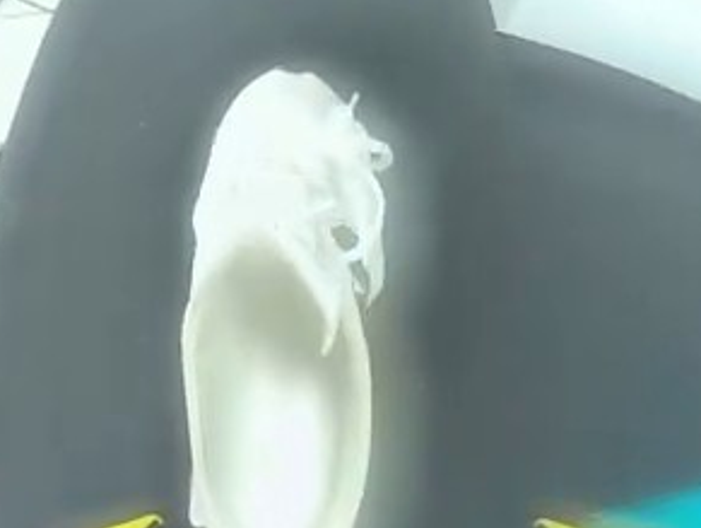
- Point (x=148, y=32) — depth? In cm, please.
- ~35.7 cm
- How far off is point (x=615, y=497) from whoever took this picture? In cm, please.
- ~29.8 cm
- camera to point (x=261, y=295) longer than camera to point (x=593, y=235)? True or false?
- false
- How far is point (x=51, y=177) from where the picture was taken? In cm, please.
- ~30.6 cm
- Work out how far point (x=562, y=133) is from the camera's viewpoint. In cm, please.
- ~39.1 cm
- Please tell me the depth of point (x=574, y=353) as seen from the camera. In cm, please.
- ~32.8 cm
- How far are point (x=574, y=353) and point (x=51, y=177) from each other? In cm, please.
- ~38.3 cm
